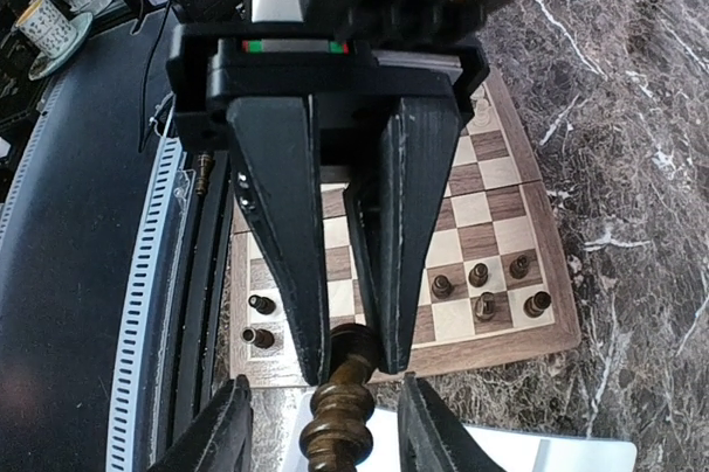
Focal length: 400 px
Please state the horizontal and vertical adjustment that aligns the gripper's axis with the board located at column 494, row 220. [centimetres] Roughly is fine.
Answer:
Move 14 cm to the right and 7 cm down.
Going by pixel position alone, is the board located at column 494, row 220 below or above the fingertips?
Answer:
The board located at column 494, row 220 appears above the fingertips in the photo.
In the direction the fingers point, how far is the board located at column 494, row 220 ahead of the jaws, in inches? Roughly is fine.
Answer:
8 in ahead.
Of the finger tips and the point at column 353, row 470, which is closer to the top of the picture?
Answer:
The finger tips are nearer the top of the picture than the point at column 353, row 470.
